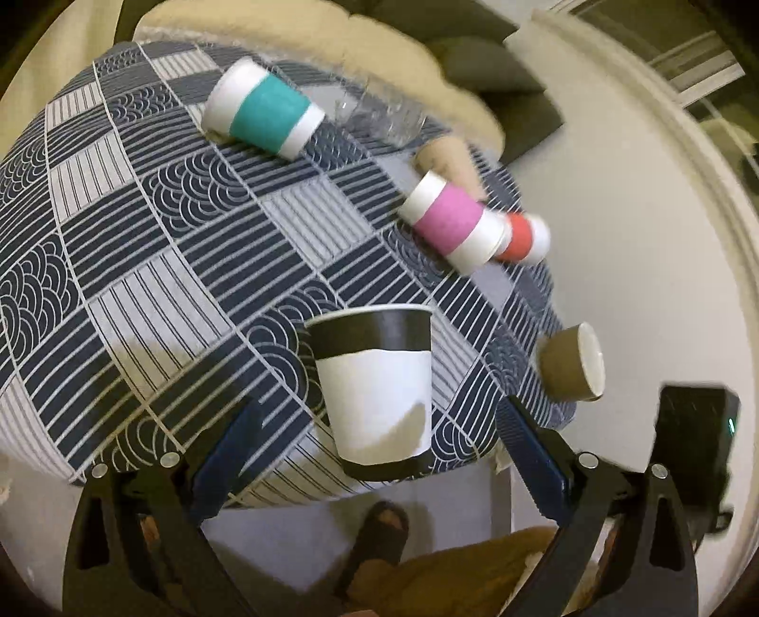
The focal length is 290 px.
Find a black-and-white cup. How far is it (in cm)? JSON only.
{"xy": [373, 354], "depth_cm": 14.2}
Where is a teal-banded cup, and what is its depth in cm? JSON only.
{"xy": [251, 106], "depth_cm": 16.2}
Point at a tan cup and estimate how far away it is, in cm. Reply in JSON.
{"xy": [570, 360], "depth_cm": 29.3}
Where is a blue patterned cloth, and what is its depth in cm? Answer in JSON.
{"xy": [167, 262], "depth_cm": 15.0}
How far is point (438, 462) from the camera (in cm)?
21.1
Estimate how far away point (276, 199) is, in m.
0.21
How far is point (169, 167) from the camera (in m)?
0.16
